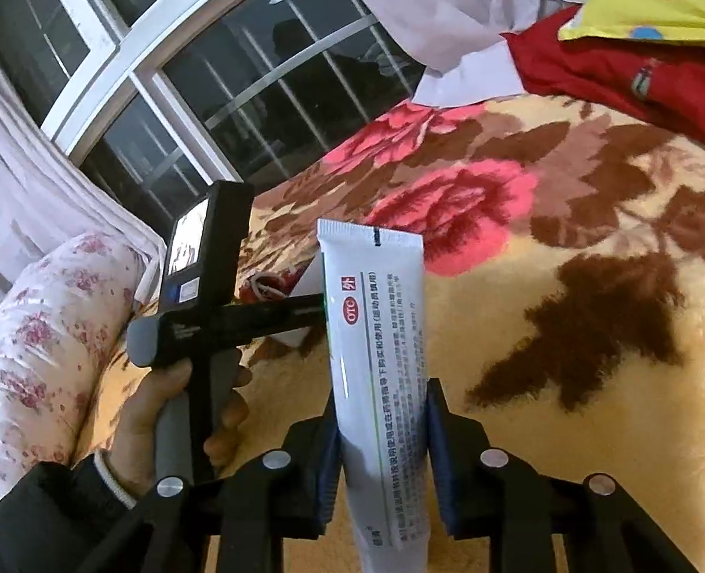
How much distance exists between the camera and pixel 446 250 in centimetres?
27.0

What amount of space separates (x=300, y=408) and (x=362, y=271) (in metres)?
0.165

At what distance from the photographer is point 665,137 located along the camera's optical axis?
0.199 metres

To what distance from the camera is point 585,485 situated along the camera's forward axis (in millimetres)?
56

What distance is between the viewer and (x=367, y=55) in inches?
24.40

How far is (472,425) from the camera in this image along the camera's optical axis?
0.279 feet

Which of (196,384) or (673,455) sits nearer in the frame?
(673,455)

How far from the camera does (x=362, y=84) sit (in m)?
0.658

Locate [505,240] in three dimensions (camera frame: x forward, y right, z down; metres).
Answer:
(0.241, 0.111, -0.035)

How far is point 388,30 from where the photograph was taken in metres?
0.435

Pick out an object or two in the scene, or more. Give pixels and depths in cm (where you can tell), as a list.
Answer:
- white printed ointment tube (377, 344): 9.5 cm
- yellow cushion (702, 2)
- floral pillow (36, 344)
- barred window (245, 77)
- white box (306, 281): 30.4 cm

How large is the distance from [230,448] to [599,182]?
0.329 meters

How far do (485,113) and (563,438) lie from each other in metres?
0.433

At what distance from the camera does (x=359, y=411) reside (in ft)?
0.301

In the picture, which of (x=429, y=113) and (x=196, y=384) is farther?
(x=429, y=113)

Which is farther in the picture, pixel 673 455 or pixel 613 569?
pixel 673 455

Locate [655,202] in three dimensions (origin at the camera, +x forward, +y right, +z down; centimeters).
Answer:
(17.1, 20.1, -6.1)

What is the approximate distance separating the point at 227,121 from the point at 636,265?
0.790 m
